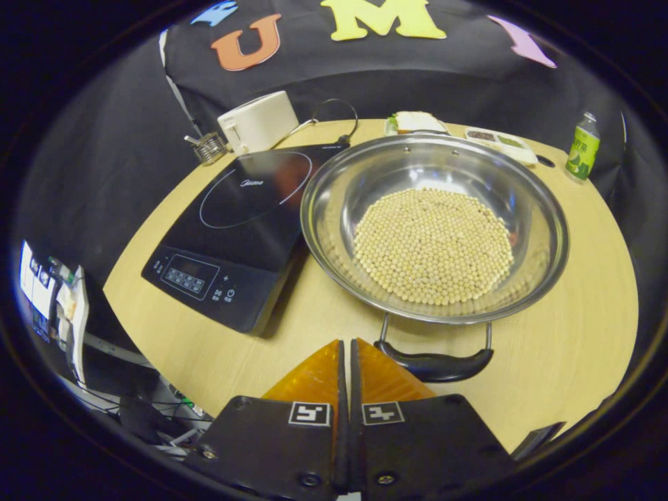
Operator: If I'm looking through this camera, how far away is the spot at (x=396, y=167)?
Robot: Approx. 29.7 cm.
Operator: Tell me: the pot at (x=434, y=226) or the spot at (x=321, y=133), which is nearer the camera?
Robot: The pot at (x=434, y=226).
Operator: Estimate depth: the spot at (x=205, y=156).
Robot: Approx. 55.9 cm.
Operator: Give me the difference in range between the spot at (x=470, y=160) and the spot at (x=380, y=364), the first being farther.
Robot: Approx. 15.2 cm.
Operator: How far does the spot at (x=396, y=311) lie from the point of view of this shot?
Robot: Approx. 14.2 cm.
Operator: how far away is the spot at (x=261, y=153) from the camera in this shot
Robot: Approx. 40.6 cm.
